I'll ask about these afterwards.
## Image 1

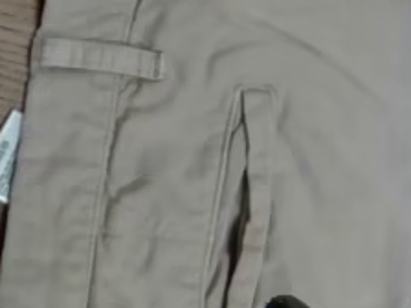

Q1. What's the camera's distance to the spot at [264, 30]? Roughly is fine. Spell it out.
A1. thirty centimetres

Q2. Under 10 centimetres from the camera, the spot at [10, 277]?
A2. no

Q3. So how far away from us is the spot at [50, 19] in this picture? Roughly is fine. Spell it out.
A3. twenty-four centimetres

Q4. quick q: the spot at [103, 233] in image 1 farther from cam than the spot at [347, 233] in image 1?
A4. no

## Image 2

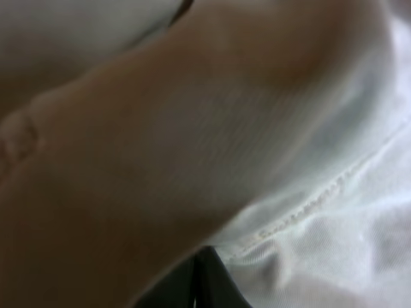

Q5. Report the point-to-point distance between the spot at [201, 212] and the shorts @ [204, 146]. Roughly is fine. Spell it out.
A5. three centimetres

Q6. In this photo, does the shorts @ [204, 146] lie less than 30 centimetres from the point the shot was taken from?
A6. yes

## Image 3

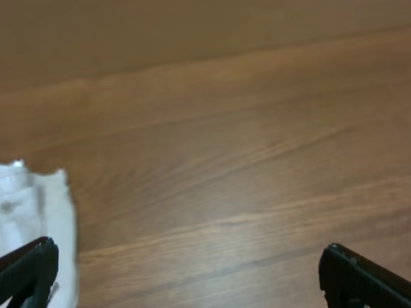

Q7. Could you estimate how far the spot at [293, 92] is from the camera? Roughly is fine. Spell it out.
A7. sixty centimetres

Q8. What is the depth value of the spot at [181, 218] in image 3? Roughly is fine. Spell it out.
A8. forty-four centimetres

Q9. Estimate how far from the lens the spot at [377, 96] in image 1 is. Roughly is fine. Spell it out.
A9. thirty-four centimetres

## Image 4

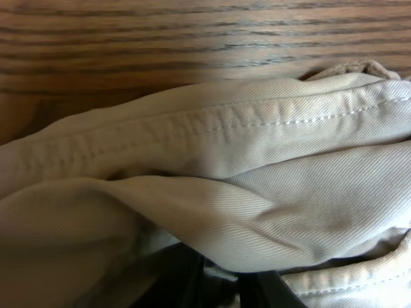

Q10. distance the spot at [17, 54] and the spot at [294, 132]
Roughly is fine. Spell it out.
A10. nine centimetres

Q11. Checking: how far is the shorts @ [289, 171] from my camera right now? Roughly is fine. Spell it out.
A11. eight centimetres

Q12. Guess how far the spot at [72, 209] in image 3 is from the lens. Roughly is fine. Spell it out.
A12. forty-two centimetres

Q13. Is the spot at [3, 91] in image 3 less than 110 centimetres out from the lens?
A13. yes

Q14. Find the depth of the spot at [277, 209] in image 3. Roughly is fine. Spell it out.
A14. forty-six centimetres

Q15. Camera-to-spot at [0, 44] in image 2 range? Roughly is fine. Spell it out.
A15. ten centimetres

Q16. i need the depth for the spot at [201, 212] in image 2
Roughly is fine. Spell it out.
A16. eleven centimetres

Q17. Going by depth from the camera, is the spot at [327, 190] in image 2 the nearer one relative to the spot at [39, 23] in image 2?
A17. no

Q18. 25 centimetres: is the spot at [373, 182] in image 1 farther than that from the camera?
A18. yes

